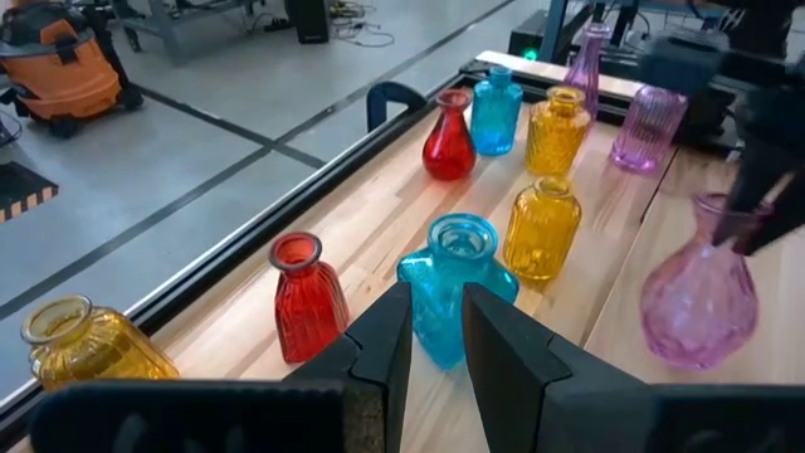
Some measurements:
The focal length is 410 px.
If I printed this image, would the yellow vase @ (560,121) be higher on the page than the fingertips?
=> Yes.
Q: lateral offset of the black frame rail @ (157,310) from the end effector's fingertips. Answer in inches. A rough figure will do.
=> Left: 9 inches.
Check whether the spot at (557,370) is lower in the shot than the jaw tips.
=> Yes.
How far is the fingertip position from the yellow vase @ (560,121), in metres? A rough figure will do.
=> Approx. 0.44 metres.
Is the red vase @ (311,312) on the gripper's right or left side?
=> Left.
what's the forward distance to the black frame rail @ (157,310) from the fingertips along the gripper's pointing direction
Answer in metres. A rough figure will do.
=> Approx. 0.22 metres.
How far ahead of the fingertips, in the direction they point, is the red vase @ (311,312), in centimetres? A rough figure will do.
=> Approx. 17 centimetres.
